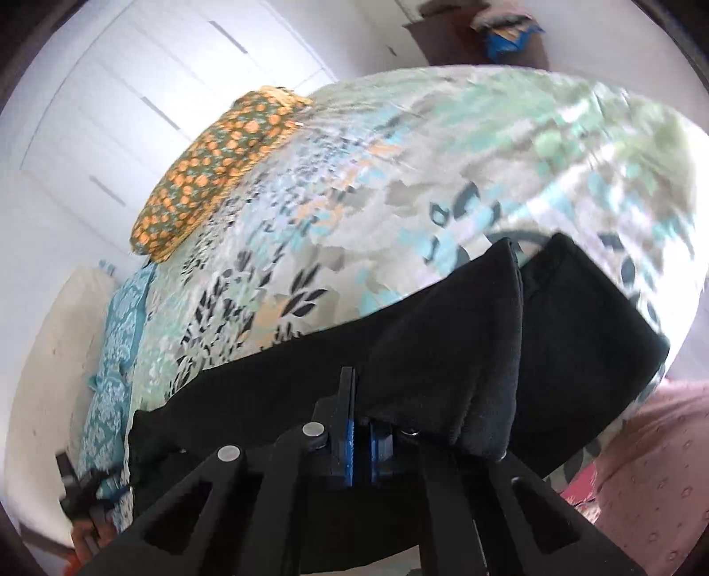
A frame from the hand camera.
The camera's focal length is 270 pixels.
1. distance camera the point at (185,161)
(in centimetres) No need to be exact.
I'd say 81 centimetres.
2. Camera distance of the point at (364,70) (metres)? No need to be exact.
Depth: 2.05 metres.
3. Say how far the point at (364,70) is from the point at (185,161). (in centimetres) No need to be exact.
235 centimetres
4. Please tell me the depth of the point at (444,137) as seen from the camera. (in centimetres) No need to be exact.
Roughly 33 centimetres from the viewpoint.
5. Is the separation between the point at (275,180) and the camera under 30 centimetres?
No
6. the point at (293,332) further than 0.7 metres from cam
No
